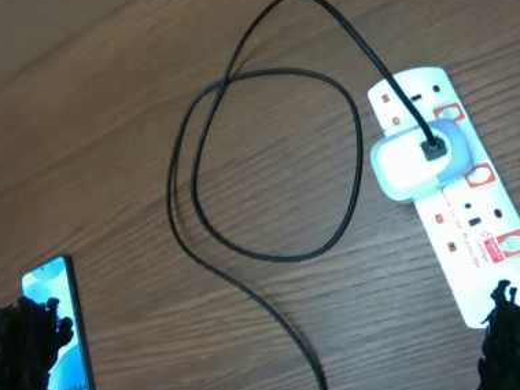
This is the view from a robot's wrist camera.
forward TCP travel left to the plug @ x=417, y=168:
220 mm
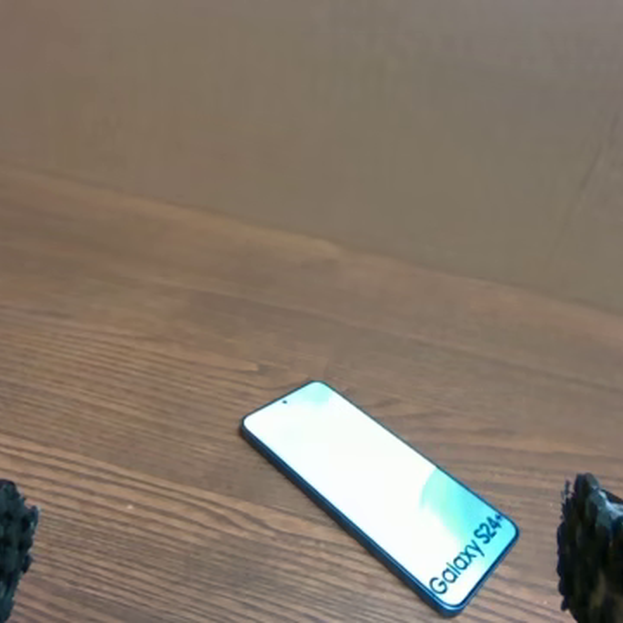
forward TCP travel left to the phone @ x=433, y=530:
146 mm
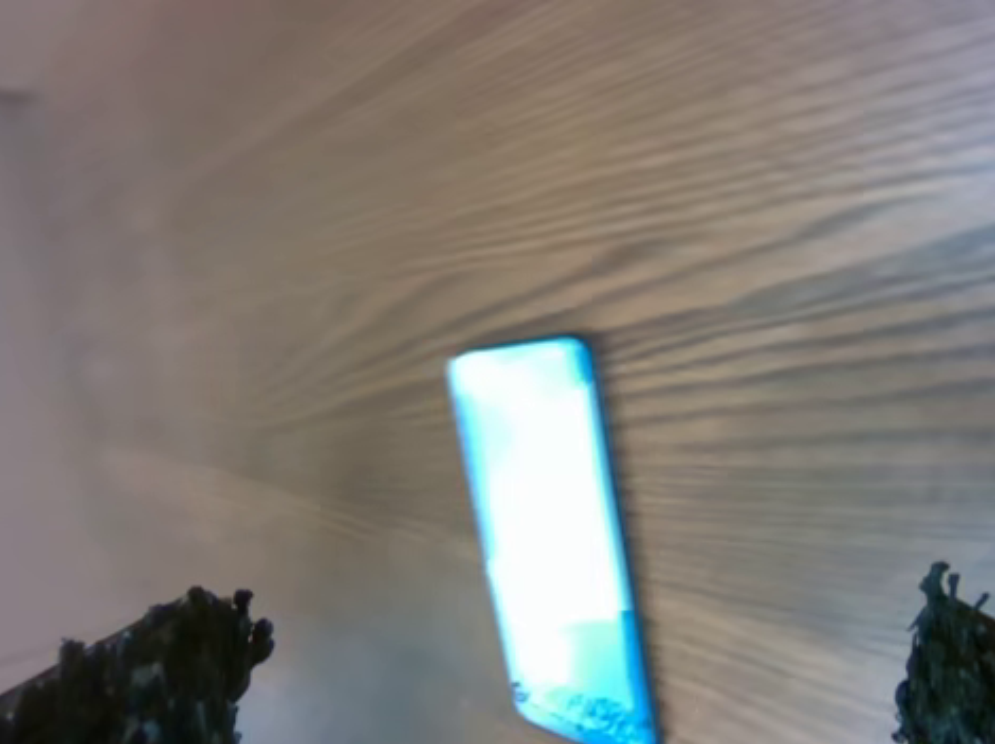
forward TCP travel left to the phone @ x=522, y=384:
159 mm
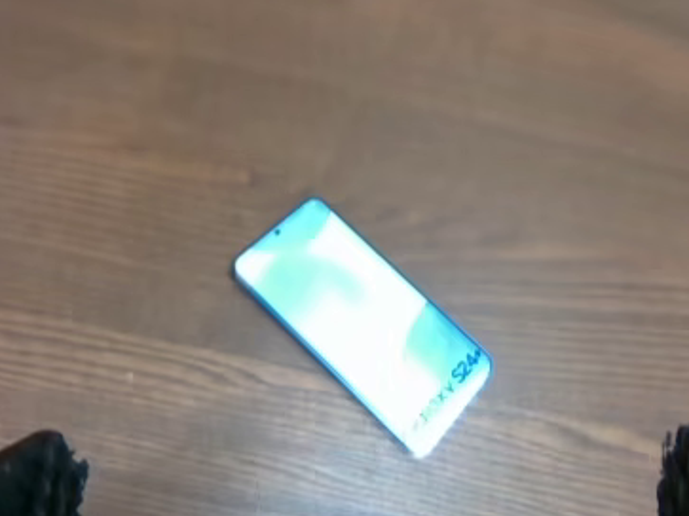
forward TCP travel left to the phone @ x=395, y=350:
231 mm
